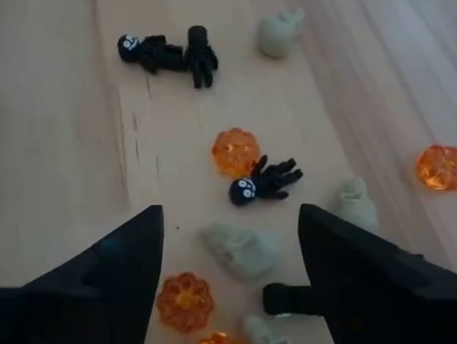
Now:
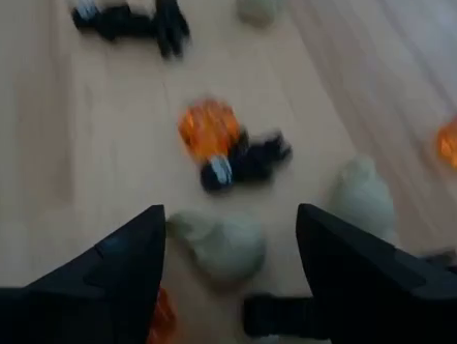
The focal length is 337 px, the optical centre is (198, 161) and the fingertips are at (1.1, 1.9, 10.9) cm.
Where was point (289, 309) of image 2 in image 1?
[296, 293]
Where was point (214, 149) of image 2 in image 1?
[240, 170]
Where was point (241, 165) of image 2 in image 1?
[261, 184]
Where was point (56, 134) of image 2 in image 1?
[110, 153]
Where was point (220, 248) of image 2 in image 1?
[244, 251]
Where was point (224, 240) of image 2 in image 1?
[248, 246]
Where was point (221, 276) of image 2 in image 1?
[247, 272]
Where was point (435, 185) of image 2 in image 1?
[414, 205]
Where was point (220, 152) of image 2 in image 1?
[245, 173]
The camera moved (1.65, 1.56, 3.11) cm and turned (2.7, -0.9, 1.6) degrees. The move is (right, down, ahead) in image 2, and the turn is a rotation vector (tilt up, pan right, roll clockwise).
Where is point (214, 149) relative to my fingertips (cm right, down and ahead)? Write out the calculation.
Match in image 1: (240, 170)
Lens distortion: small
Corrected for the turn = (240, 170) rotated by (-2.7, 0.9, -1.6) degrees = (246, 185)
Shift in y = 185 - 149 = 36 px
Pixels from centre = 185 - 161 = 24 px
Depth = (focal length × move down - pixels from centre × move ahead) / shift = (337 × 1.56 - 24 × 3.11) / 36 = (525.72 - 74.64) / 36 = 451.08 / 36 = 12.5 cm
Right of the camera = (x - centre x) × depth / focal length = (214 - 198) × 12.5 / 337 = 0.6 cm
Down from the camera = (y - centre y) × depth / focal length = (149 - 161) × 12.5 / 337 = -0.4 cm
Offset = (right, down, depth) - fingertips = (0.6, -0.4, 12.5) - (1.1, 1.9, 10.9) = (-0.5, -2.3, 1.6) cm
Is that point where the fingertips would close? no
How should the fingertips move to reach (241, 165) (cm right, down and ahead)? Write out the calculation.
Match in image 1: (261, 184)
Lens distortion: small
Corrected for the turn = (261, 184) rotated by (-2.7, 0.9, -1.6) degrees = (268, 198)
Shift in y = 198 - 165 = 33 px
Pixels from centre = 198 - 161 = 37 px
Depth = (focal length × move down - pixels from centre × move ahead) / shift = (337 × 1.56 - 37 × 3.11) / 33 = (525.72 - 115.07) / 33 = 410.65 / 33 = 12.4 cm
Right of the camera = (x - centre x) × depth / focal length = (241 - 198) × 12.4 / 337 = 1.6 cm
Down from the camera = (y - centre y) × depth / focal length = (165 - 161) × 12.4 / 337 = 0.1 cm
Offset = (right, down, depth) - fingertips = (1.6, 0.1, 12.4) - (1.1, 1.9, 10.9) = (0.5, -1.8, 1.5) cm
Is that point where the fingertips would close? no
